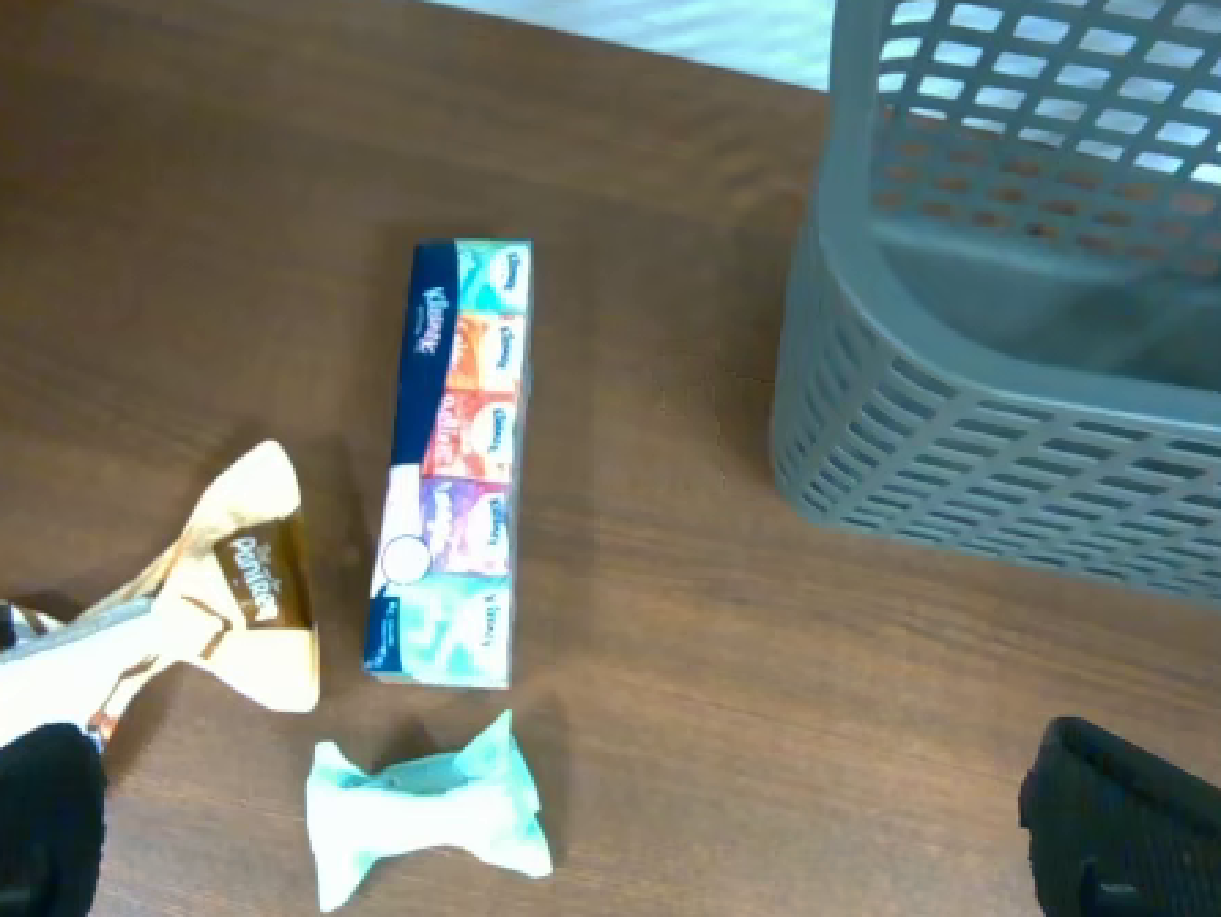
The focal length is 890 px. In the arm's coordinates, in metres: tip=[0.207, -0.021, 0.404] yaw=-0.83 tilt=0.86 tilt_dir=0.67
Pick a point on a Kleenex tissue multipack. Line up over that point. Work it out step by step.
Kleenex tissue multipack: pixel (444, 562)
Where the gripper would land: (535, 820)
Gap right in the image ≈ -0.053 m
Gap up in the image ≈ 0.126 m
Image right, in the arm's axes = (cos(yaw), sin(yaw)) = (cos(-0.83), sin(-0.83)) = (0.675, -0.738)
Image up, in the arm's axes = (-sin(yaw), cos(yaw)) = (0.738, 0.675)
Move = gap right * image right + gap up * image up = -0.053 * (0.675, -0.738) + 0.126 * (0.738, 0.675) = (0.057, 0.124) m
New position = tip + move = (0.207, -0.021) + (0.057, 0.124) = (0.264, 0.103) m
Length of the move = sqrt(0.057^2 + 0.124^2) = 0.136 m
Lined up to begin with (within 0.02 m)? 0.136 >= 0.02, so no
